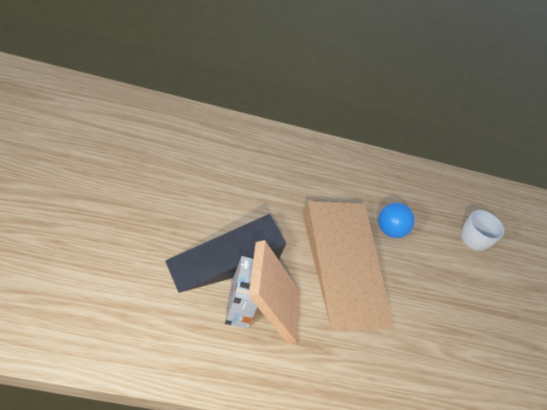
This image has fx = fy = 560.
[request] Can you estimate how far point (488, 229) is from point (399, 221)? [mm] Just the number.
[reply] 195
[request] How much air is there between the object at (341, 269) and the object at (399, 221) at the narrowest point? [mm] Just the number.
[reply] 20
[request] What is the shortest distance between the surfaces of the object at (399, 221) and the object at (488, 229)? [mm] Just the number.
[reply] 100
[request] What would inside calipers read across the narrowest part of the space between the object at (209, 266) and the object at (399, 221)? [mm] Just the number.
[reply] 189
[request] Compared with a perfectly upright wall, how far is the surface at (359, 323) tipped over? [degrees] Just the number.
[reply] 81
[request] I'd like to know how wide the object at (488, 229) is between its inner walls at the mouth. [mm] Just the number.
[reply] 58
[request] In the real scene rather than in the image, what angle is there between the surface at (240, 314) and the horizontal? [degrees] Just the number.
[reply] 90
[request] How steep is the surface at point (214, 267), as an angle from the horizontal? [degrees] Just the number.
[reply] 21
